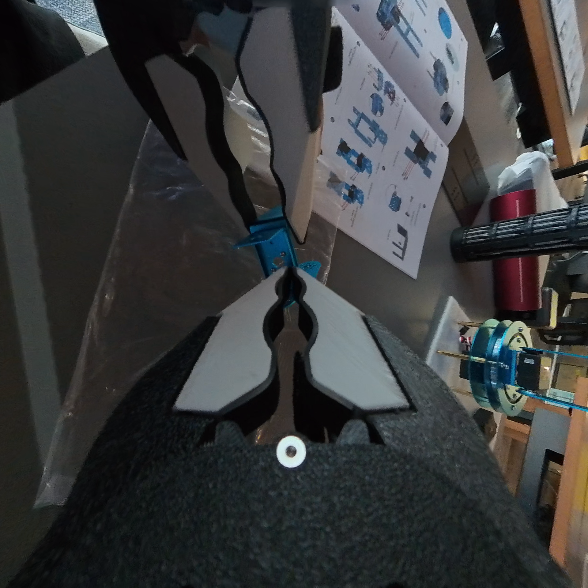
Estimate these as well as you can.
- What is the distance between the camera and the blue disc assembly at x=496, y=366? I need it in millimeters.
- 289 mm
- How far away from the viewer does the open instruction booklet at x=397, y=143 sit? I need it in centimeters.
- 30.5 cm
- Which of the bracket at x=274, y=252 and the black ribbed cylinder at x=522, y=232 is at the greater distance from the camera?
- The black ribbed cylinder
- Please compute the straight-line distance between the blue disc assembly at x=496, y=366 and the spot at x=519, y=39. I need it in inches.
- 36.0 in
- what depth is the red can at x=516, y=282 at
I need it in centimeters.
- 42.0 cm
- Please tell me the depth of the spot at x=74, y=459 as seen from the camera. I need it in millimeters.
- 147 mm
